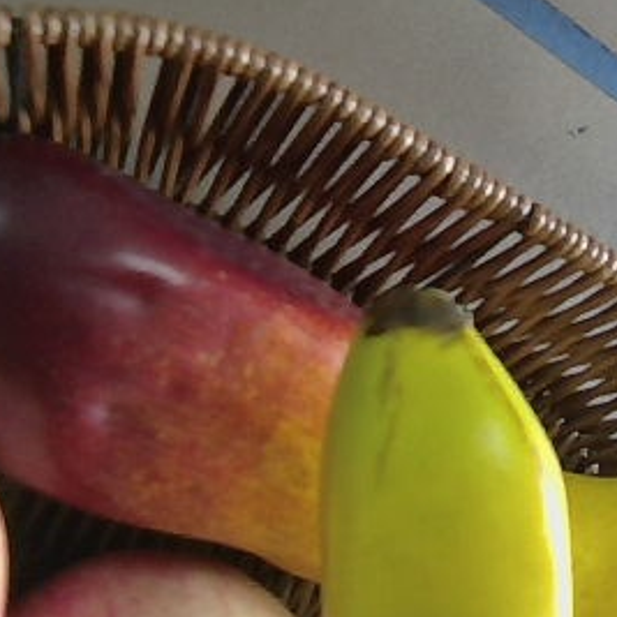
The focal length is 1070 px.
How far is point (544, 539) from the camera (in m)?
0.11
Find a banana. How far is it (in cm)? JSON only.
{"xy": [444, 486], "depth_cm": 11.2}
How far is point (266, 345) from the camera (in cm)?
19.0
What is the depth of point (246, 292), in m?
0.19
